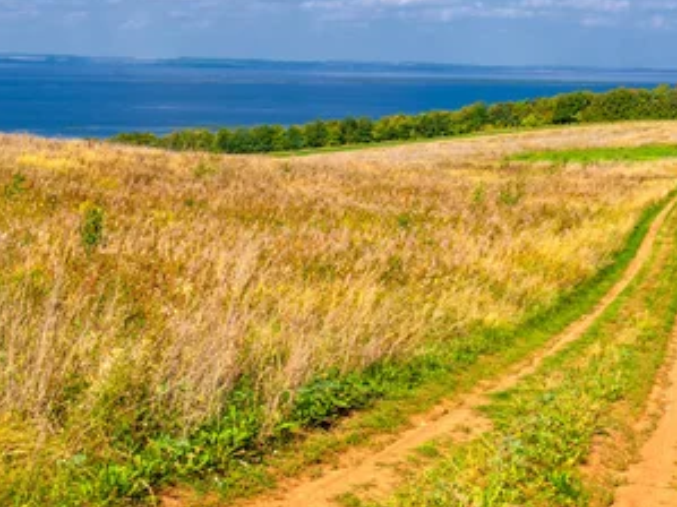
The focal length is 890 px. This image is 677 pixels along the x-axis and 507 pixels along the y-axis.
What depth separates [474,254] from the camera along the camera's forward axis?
16.4 m

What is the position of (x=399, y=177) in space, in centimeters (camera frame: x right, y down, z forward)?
(236, -296, 3506)

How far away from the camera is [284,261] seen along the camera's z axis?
13156 millimetres

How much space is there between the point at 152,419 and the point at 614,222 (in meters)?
21.2

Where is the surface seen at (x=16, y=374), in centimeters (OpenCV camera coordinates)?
(-246, 93, 668)

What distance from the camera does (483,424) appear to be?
8529 mm

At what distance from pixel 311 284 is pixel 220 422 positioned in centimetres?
509

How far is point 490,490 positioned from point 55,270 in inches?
220

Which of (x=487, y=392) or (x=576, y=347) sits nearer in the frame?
(x=487, y=392)

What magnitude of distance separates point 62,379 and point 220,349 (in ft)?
5.03

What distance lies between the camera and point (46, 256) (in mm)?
10674

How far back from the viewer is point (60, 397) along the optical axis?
6828mm

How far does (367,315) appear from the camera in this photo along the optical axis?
1056 cm

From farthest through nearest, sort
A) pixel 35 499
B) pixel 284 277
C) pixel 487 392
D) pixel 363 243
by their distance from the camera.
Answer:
1. pixel 363 243
2. pixel 284 277
3. pixel 487 392
4. pixel 35 499

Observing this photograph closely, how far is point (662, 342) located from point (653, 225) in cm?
1620

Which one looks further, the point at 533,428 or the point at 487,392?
the point at 487,392

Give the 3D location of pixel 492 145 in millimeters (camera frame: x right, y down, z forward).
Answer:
(13414, -9423, 79184)

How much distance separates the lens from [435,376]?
1003cm

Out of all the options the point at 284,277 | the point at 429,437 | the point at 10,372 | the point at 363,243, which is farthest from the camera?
the point at 363,243

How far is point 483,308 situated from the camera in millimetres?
13224

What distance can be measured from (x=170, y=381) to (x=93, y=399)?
30.4 inches

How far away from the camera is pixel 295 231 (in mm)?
16340

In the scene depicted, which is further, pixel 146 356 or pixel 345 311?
pixel 345 311
